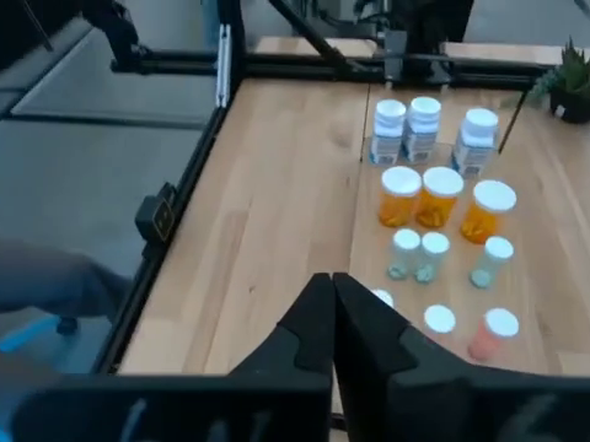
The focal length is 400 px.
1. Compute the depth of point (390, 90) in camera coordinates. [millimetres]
approx. 778 millimetres
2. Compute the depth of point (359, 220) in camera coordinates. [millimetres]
approx. 504 millimetres
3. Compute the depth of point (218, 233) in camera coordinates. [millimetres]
approx. 555 millimetres
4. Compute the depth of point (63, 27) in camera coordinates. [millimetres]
approx. 2975 millimetres
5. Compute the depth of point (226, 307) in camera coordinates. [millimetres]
approx. 480 millimetres
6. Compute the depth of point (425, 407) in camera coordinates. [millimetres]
approx. 51 millimetres
